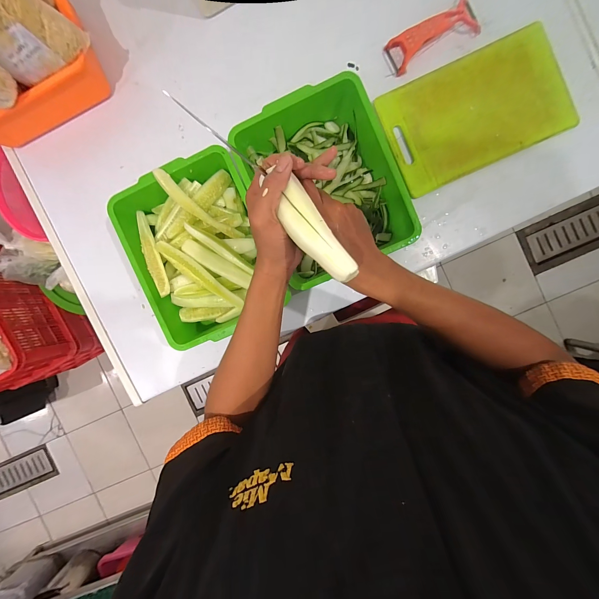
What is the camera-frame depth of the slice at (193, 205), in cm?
46.6
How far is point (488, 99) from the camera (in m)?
0.493
